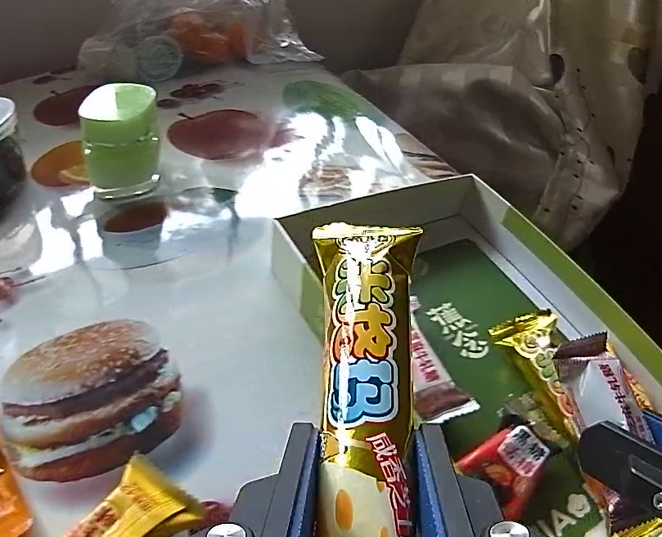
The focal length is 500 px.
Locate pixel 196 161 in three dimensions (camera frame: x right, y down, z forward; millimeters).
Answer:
(-100, -80, 359)

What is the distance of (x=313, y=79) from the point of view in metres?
0.487

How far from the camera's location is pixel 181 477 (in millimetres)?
193

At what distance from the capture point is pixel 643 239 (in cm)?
83.7

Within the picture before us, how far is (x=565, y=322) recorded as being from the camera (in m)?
0.282

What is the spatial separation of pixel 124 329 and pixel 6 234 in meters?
0.126

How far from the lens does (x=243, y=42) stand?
0.450 m

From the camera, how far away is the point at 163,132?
38.7 centimetres

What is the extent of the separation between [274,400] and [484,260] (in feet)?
0.547

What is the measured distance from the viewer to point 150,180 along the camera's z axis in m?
0.323

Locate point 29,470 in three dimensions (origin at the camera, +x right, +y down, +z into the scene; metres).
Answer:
(-0.135, 0.085, 0.180)

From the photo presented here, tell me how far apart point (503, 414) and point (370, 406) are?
13.6 cm

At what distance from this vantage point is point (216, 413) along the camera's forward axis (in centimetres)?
21.8

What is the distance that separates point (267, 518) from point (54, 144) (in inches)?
15.06

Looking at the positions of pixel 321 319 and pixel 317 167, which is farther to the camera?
pixel 317 167

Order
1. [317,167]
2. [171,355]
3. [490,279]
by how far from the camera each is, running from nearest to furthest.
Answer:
[171,355]
[490,279]
[317,167]

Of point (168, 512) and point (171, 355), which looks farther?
point (171, 355)
